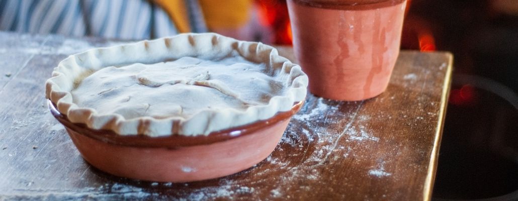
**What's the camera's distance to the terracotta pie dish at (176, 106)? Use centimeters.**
74.5cm

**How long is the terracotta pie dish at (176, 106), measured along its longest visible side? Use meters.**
0.240m

